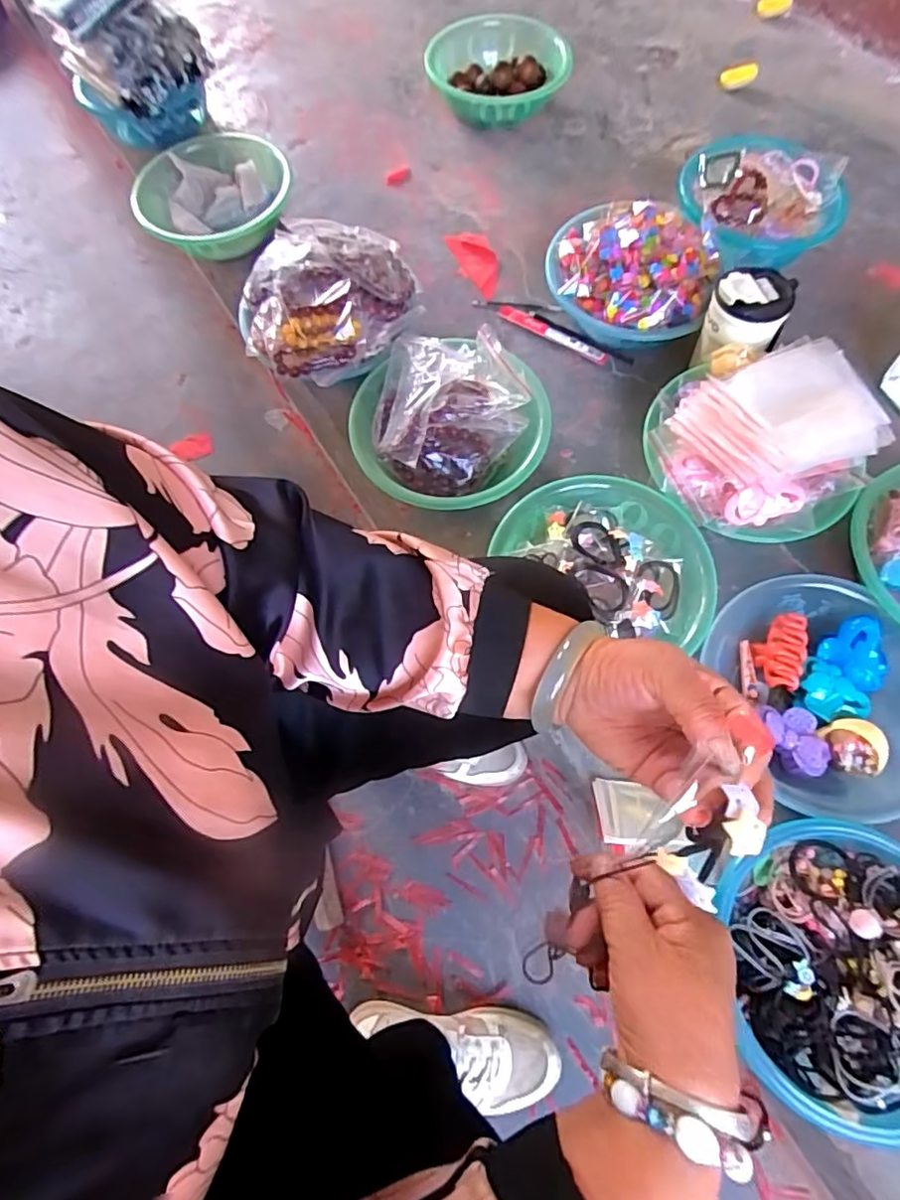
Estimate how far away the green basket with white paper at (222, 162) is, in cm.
93.1
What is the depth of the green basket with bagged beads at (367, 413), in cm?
71.0
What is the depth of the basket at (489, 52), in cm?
95.3
